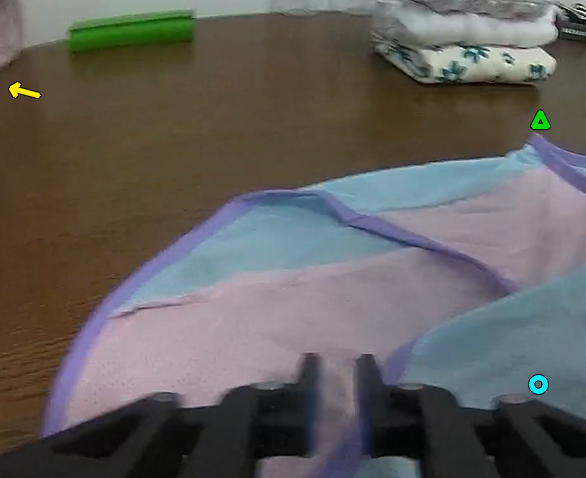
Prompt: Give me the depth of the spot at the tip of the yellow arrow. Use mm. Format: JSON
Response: {"estimate_mm": 438}

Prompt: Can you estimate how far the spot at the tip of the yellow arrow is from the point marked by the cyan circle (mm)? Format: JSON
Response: {"estimate_mm": 537}

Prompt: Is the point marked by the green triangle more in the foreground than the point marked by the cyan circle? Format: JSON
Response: {"estimate": false}

